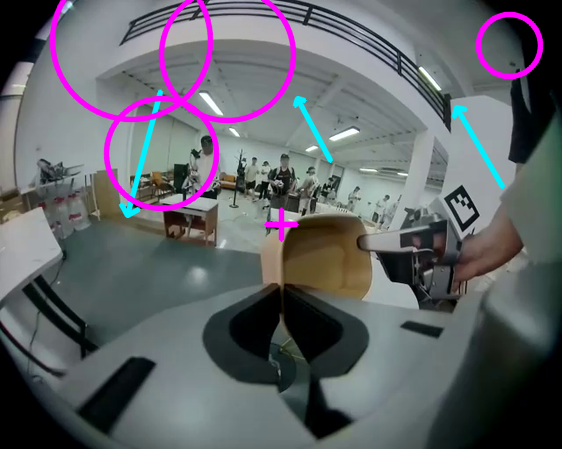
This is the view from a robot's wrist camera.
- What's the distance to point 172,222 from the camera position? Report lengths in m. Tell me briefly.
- Estimated at 1.43 m.
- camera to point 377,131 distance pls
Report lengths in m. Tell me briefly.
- Somewhere near 2.34 m.
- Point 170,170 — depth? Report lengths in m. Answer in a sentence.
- The camera is 3.58 m from point 170,170.
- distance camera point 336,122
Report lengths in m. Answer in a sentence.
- I'd estimate 2.65 m.
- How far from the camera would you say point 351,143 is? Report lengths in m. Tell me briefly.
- Around 3.64 m.
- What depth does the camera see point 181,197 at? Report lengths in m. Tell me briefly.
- About 1.42 m.
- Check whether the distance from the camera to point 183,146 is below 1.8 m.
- nope
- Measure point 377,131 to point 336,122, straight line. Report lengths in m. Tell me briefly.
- ~1.00 m
